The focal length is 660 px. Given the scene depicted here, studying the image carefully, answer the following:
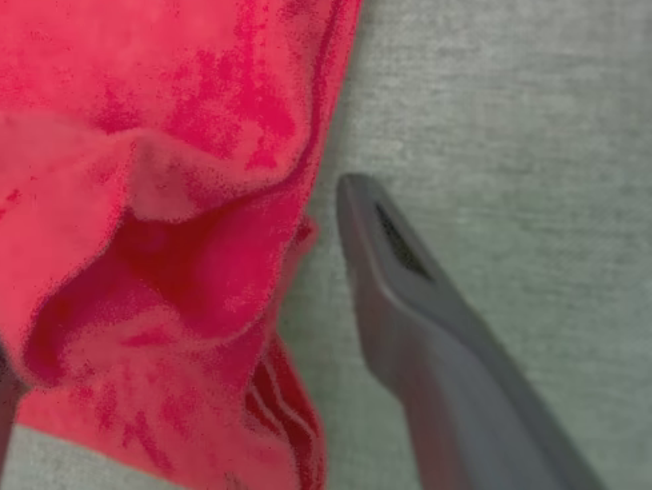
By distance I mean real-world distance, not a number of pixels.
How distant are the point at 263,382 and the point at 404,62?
6.2cm

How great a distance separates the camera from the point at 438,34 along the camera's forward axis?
0.378 ft

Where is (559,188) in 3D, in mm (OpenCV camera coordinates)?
(38, -10, 117)

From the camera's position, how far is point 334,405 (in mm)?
124

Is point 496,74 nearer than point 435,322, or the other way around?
point 435,322

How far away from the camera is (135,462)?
0.12 metres

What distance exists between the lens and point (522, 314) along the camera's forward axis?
0.12 meters

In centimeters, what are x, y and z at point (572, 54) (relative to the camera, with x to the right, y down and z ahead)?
(4.1, -3.2, 11.5)

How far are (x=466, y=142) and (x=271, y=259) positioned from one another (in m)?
0.04

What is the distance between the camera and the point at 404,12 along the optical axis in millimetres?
115

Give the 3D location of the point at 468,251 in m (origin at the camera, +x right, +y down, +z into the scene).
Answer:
(0.024, 0.001, 0.119)

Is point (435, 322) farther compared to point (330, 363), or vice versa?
point (330, 363)

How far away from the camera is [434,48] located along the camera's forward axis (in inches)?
4.55

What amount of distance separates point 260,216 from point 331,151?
0.060 ft

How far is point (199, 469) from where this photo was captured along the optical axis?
4.82 inches

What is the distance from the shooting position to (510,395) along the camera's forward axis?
0.248ft

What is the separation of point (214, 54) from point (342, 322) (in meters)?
0.05

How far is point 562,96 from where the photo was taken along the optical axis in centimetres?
11.6

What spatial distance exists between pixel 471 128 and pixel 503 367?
51 millimetres

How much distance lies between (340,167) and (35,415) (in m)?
0.08
